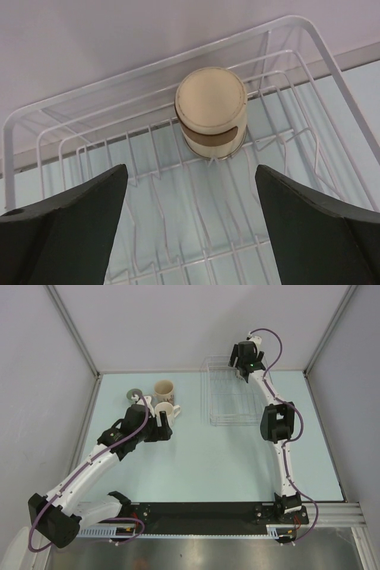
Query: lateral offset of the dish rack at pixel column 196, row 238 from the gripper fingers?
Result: 5 mm right.
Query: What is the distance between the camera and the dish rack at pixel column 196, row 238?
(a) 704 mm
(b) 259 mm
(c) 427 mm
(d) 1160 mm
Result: b
